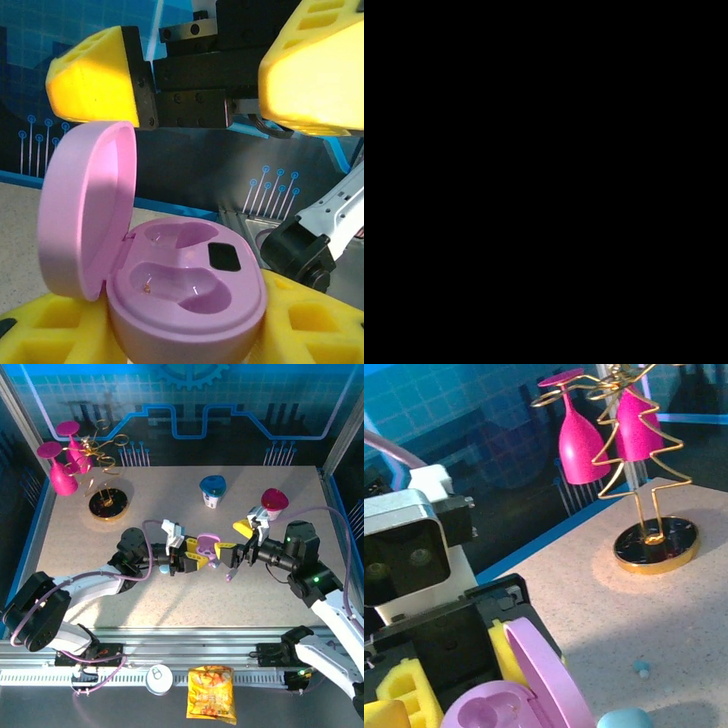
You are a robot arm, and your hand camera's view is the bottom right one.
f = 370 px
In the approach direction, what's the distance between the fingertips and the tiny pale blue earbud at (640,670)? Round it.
0.30 metres.
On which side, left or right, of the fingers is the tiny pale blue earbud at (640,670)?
Right.
